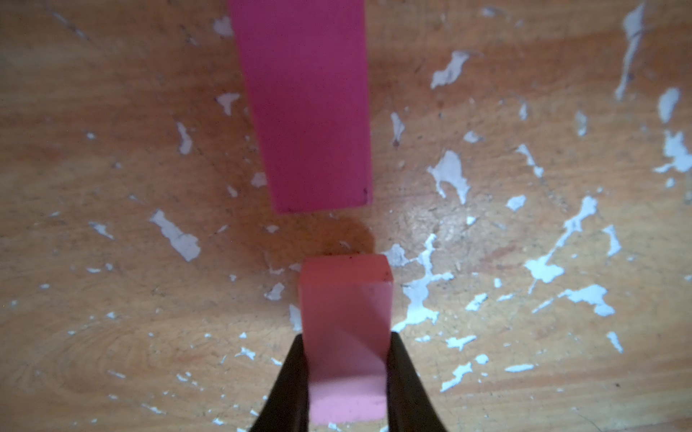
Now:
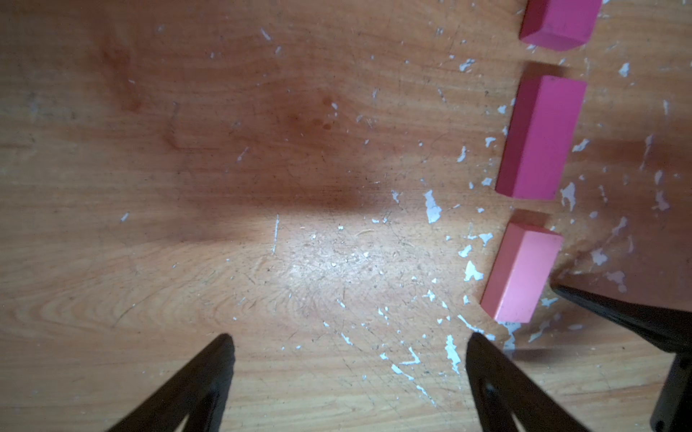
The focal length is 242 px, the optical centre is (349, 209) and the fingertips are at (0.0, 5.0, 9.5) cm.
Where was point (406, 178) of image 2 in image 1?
[101, 199]
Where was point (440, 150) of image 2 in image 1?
[136, 137]
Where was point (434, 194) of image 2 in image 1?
[169, 216]
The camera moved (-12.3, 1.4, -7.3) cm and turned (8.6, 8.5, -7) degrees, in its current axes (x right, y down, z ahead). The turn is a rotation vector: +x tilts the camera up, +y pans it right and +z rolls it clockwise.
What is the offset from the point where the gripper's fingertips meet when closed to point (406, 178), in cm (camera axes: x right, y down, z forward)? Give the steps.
In image 1: (101, 199)
Lens distortion: small
Corrected for the turn = (101, 199) rotated by (-8.6, -8.5, 7) degrees = (17, 199)
Shift in x = 17 - 406 = -389 px
Pixels from centre = 17 - 349 = -332 px
Depth = (focal length * move right - pixels from centre * move ahead) / shift = (242 * (-12.3) - (-332) * (-7.3)) / (-389) = (-2976.6 - 2423.6) / (-389) = -5400.2 / (-389) = 13.9 cm
Right of the camera: about 3.2 cm
Down from the camera: about -1.6 cm
Offset = (right, down, depth) - fingertips = (3.2, -1.6, 13.9) - (0.0, 5.0, 9.5) = (3.2, -6.6, 4.4) cm
Between the fingers? no
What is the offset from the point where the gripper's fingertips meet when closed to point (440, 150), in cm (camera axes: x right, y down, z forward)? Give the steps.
In image 1: (136, 137)
Lens distortion: small
Corrected for the turn = (136, 137) rotated by (-8.6, -8.5, 7) degrees = (85, 137)
Shift in x = 85 - 440 = -355 px
Pixels from centre = 85 - 349 = -264 px
Depth = (focal length * move right - pixels from centre * move ahead) / shift = (242 * (-12.3) - (-264) * (-7.3)) / (-355) = (-2976.6 - 1927.2) / (-355) = -4903.8 / (-355) = 13.8 cm
Right of the camera: about 5.2 cm
Down from the camera: about -3.1 cm
Offset = (right, down, depth) - fingertips = (5.2, -3.1, 13.8) - (0.0, 5.0, 9.5) = (5.2, -8.1, 4.3) cm
Between the fingers? no
